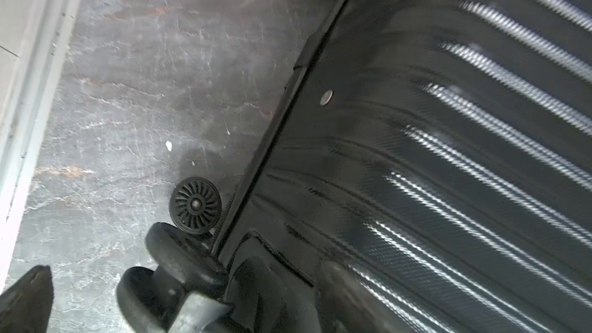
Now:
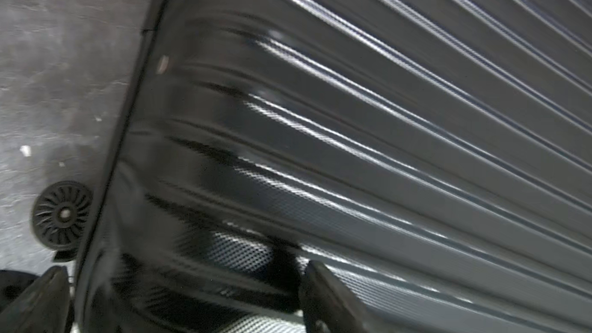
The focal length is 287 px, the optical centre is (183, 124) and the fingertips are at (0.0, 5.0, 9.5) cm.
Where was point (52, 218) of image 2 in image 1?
[186, 204]
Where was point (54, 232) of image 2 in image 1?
[187, 216]
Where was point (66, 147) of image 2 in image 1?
[199, 150]
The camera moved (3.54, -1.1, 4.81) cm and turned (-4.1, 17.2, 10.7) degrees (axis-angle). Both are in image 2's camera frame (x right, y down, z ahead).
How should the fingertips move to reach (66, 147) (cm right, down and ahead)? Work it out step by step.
In image 1: (199, 150)
Lens distortion: small
Without the rotation = (199, 150) rotated by (4.1, -17.2, -10.7) degrees = (115, 134)
Disparity in x = 115 - 66 = 49 px
Pixels from centre = 115 - 183 = -68 px
Depth = (focal length * move right - pixels from centre * move ahead) / disparity = (287 * 3.54 - (-68) * 4.81) / 49 = (1015.98 - (-327.08)) / 49 = 1343.06 / 49 = 27.4 cm
Right of the camera: about -11.1 cm
Down from the camera: about 2.0 cm
Offset = (right, down, depth) - fingertips = (-11.1, 2.0, 27.4) - (0.0, 5.0, 9.5) = (-11.1, -3.0, 17.9) cm
Is that point where the fingertips would close? no
